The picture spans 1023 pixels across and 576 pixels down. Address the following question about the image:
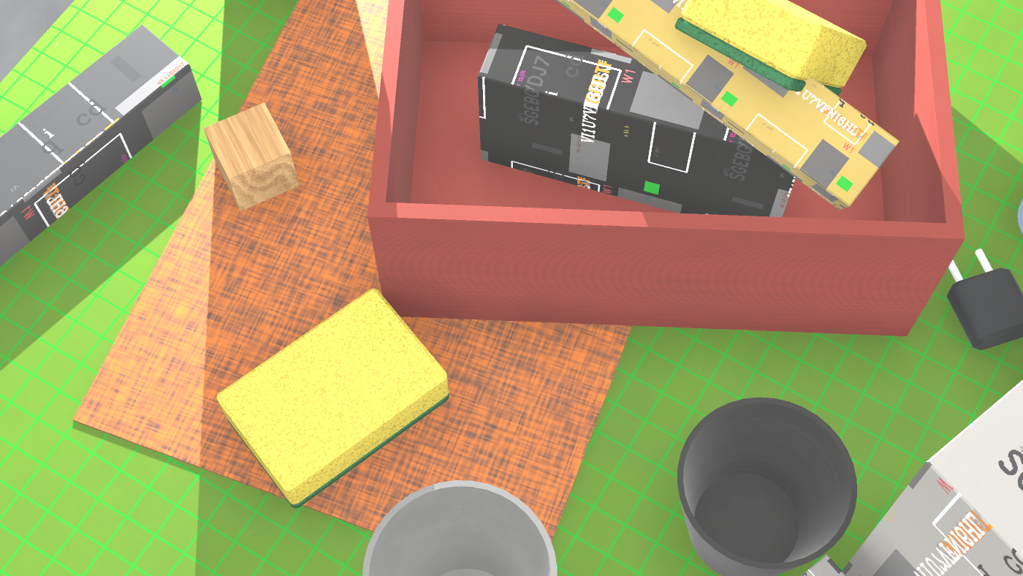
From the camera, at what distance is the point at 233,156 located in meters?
0.846

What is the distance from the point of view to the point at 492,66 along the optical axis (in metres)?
0.808

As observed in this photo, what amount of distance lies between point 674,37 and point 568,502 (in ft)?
0.840

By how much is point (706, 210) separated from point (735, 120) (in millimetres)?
117

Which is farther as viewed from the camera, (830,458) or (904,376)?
(904,376)

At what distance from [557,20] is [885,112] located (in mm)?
206

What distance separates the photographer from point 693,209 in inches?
33.81

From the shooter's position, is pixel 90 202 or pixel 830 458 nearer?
pixel 830 458

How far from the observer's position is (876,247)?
741 millimetres

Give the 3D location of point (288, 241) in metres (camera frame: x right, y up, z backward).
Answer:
(-0.132, 0.028, -0.865)

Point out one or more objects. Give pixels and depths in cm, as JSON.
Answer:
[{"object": "cube", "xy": [252, 156], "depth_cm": 84.5}]

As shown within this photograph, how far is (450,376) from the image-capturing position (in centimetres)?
82.7

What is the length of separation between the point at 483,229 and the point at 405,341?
3.65 inches

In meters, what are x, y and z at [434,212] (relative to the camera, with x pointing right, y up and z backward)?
(-0.039, 0.038, -0.736)

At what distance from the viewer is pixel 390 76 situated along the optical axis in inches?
30.41

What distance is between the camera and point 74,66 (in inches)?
36.30

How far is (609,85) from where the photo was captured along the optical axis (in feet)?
2.632

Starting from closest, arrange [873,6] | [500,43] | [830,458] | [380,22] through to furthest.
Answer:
[830,458], [500,43], [873,6], [380,22]
